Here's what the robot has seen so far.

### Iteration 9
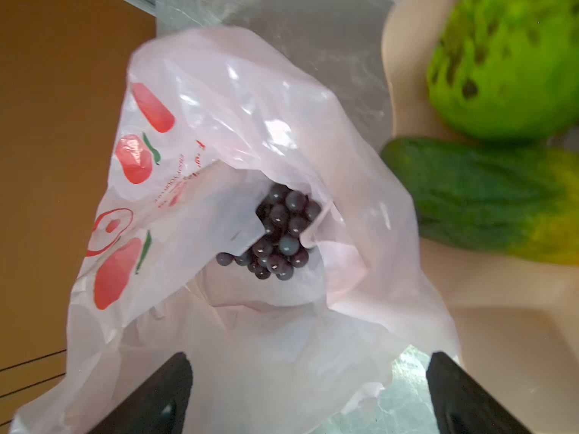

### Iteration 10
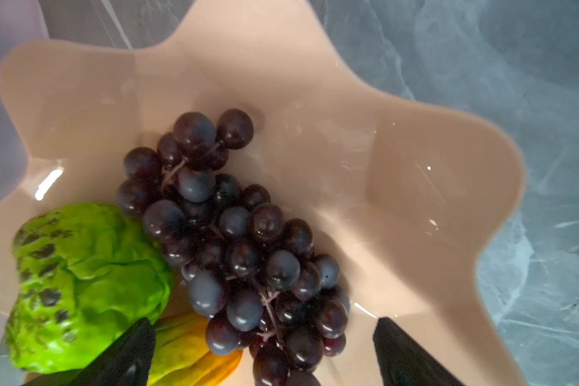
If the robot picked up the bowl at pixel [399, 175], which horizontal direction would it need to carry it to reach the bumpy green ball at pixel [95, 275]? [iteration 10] Left
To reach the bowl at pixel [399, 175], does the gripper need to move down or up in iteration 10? Up
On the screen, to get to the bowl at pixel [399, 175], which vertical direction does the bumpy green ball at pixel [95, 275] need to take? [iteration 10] Up
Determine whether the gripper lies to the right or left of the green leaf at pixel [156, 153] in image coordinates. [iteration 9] Right
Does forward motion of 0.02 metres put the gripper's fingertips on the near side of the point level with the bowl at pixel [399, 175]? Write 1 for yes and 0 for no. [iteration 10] 1
